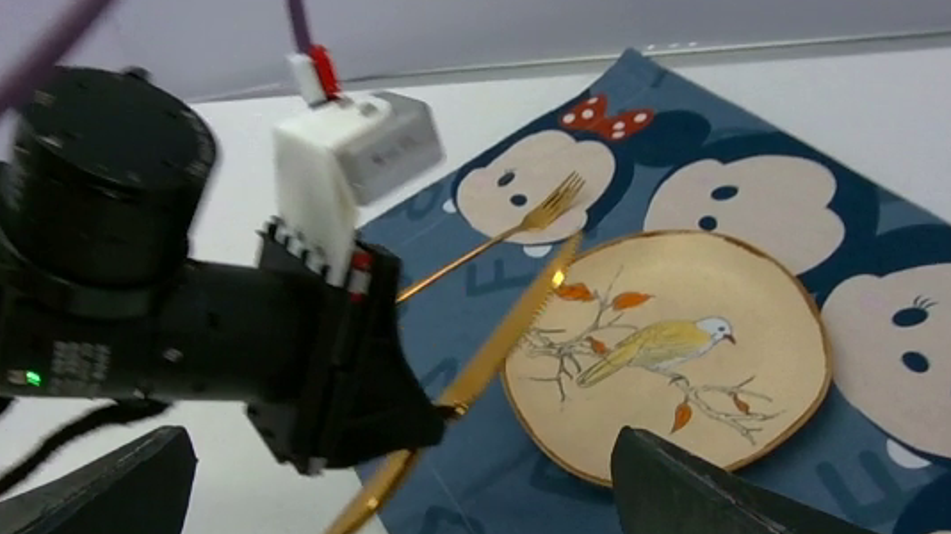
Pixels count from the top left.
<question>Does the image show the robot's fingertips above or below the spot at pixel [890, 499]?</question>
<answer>above</answer>
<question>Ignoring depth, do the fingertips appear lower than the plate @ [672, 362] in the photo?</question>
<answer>yes</answer>
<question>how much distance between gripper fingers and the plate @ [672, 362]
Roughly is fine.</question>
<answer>approximately 36 cm</answer>
